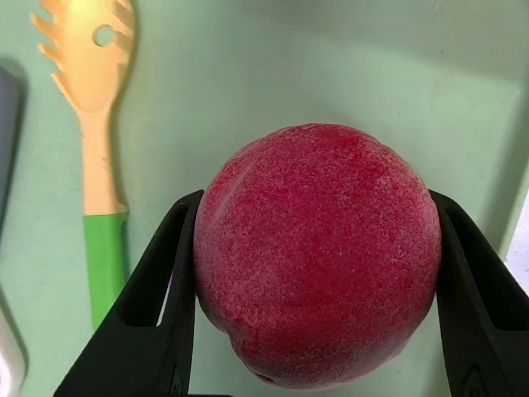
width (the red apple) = 2.5 in
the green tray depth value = 6.3 in
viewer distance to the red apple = 3.6 in
